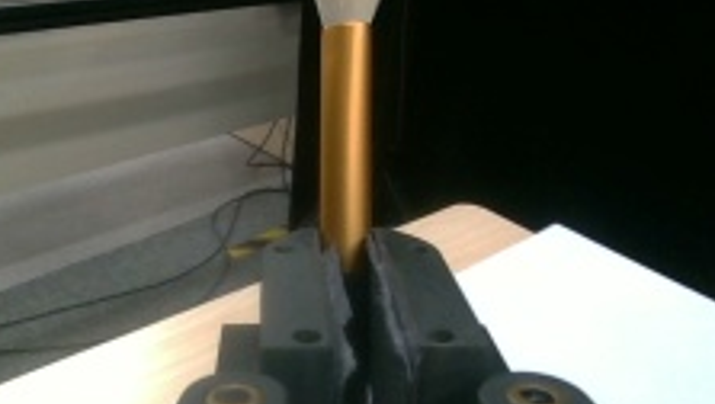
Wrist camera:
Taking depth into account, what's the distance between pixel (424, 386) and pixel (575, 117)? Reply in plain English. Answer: The estimated distance from pixel (575, 117) to pixel (424, 386) is 1.23 m.
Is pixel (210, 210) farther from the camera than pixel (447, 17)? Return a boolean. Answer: True
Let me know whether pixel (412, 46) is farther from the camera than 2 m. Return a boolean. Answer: False
